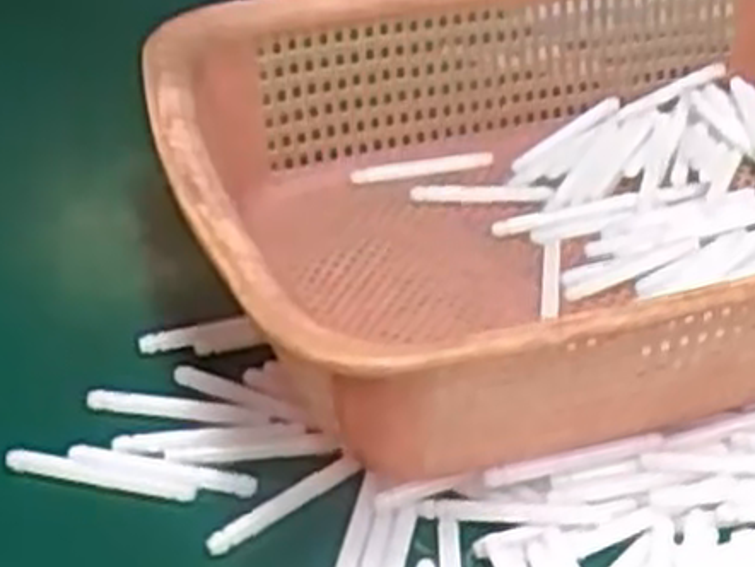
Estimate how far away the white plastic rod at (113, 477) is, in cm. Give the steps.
Endpoints: (5, 458), (197, 494)
Actual size ≈ 5.9 cm
Size in pixels = sqrt((197 - 5)^2 + (494 - 458)^2) = 195 px
Focal length ≈ 1290 px
Depth = focal length * actual size / size in pixels = 1290 * 5.9 / 195 = 39.0 cm
